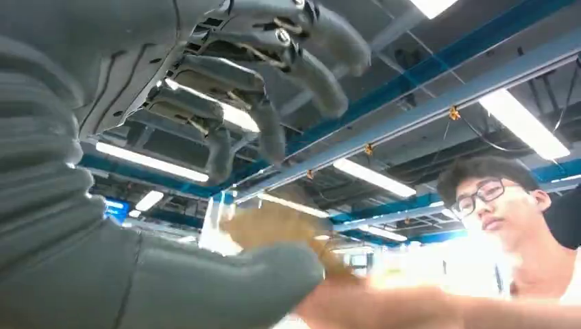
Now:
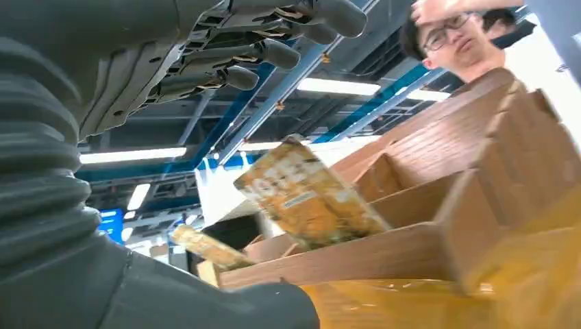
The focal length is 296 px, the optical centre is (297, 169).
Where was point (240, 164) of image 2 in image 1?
[254, 209]
